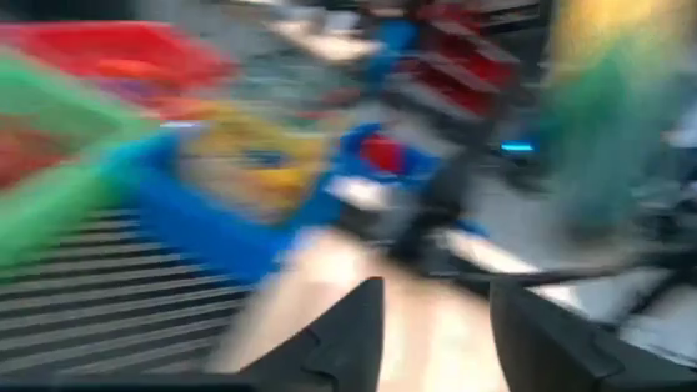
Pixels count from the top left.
Question: With col = int(2 * x / width), which index would the red basket @ (73, 45) get, column 0 or column 1?
Options: column 0 | column 1
Answer: column 0

Question: If the green basket @ (51, 200) were dragged vertically to the bottom of the photo, would the bottom-left quarter contain it?
Options: no | yes
Answer: yes

Question: With the camera turning rightward, would whatever is at the centre of the current view leave the shot earlier or later than the red basket @ (73, 45)?
Options: later | earlier
Answer: later

